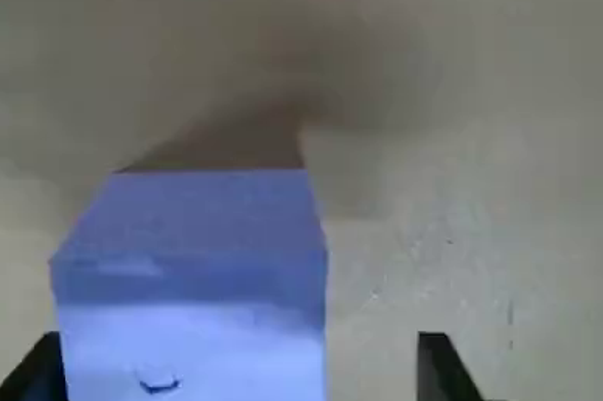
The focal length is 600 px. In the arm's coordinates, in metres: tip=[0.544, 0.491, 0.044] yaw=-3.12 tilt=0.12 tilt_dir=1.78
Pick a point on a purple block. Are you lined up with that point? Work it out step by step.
Purple block: pixel (198, 328)
Where the gripper would land: (251, 339)
Error right in the picture ≈ -0.010 m
Error up in the picture ≈ 0.020 m
Picture right, in the arm's axes = (cos(yaw), sin(yaw)) = (cos(-3.12), sin(-3.12)) = (-1.000, -0.022)
Picture up, in the arm's axes = (-sin(yaw), cos(yaw)) = (0.022, -1.000)
Move = error right × picture right + error up × picture up = -0.010 × (-1.000, -0.022) + 0.020 × (0.022, -1.000) = (0.010, -0.020) m
Target = tip + move = (0.544, 0.491) + (0.010, -0.020) = (0.554, 0.471) m
Distance to move = √(0.010² + (-0.020)²) = 0.022 m
Lined up (within 0.02 m)? 0.022 ≥ 0.02, so no
